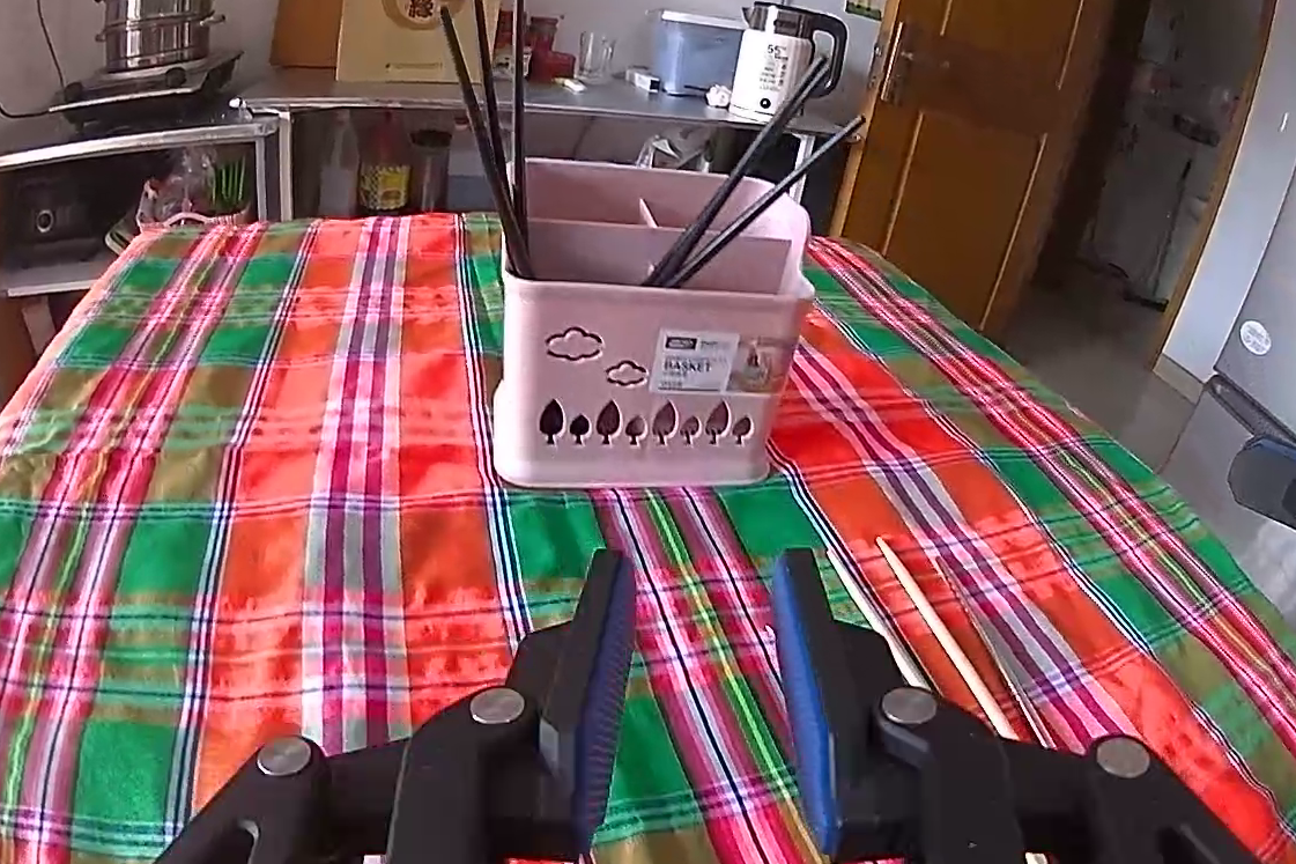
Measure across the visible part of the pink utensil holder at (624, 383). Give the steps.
True span ≈ 17.2 cm
Edge pixels: (642, 486), (666, 171)
Span in the image = √((666 − 642)² + (486 − 171)²) = 316 px
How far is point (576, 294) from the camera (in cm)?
30.3
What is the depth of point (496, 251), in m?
0.585
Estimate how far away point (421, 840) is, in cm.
5.6
